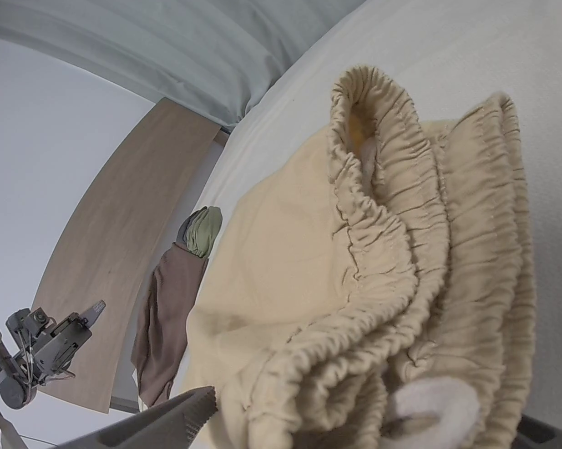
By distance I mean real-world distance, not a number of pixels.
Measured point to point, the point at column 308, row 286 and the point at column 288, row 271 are 2.2 centimetres apart.
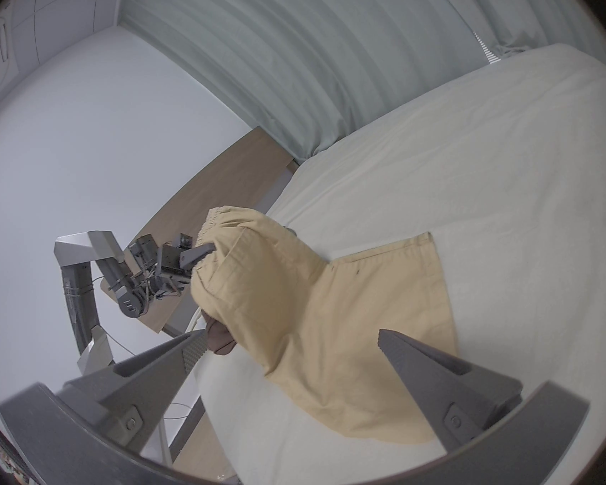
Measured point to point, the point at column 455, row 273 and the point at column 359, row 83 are 114.3 centimetres apart.
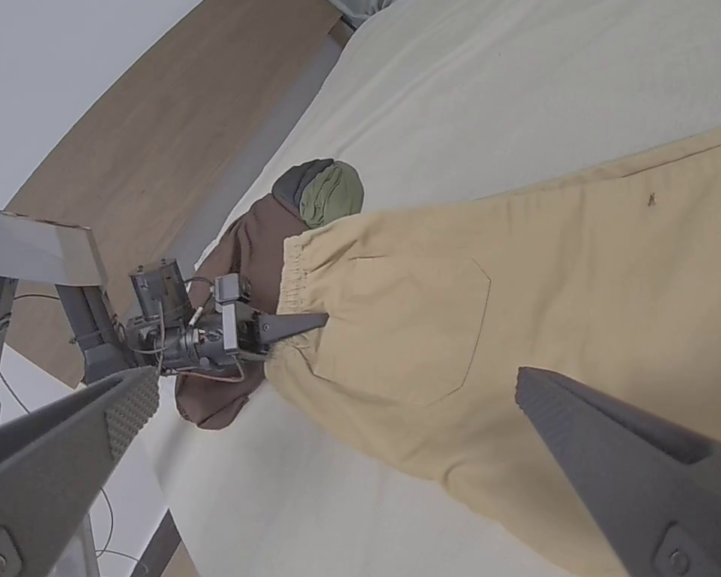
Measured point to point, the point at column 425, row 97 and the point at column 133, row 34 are 93.4 centimetres apart.
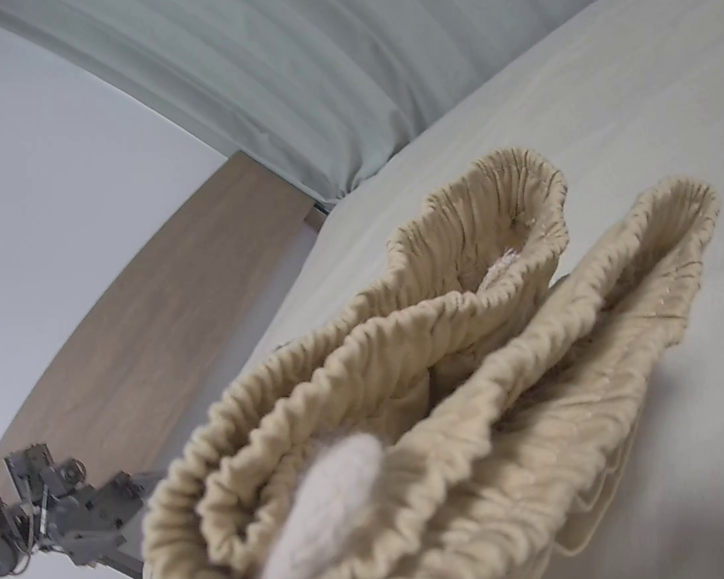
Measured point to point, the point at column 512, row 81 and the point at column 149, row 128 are 129.2 centimetres apart.
